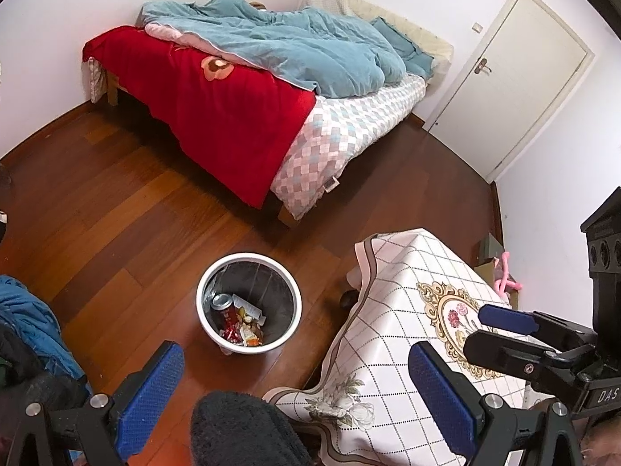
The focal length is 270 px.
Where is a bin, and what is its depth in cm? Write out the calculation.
Position in the image: (288, 288)
Edges: (195, 304), (301, 304)
Size in the image = 301 - 195 = 106 px
Real size ≈ 24.6 cm
Depth = focal length * real size / size in the image = 270 * 24.6 / 106 = 62.7 cm
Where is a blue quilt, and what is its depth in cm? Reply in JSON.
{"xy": [301, 45], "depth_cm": 72.4}
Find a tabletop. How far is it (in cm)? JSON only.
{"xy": [390, 317], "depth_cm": 51.3}
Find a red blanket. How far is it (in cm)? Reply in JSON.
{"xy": [221, 103], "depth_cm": 78.5}
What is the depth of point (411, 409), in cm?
42.7
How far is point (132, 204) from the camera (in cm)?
93.5
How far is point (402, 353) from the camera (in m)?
0.48
